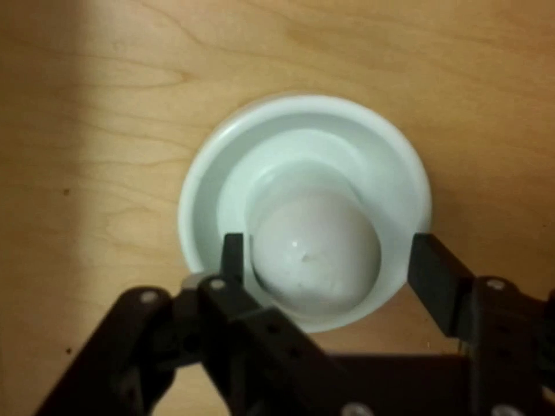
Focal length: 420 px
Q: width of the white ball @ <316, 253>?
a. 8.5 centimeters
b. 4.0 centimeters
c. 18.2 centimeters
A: b
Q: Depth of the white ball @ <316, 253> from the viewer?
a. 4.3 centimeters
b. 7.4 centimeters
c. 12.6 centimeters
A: c
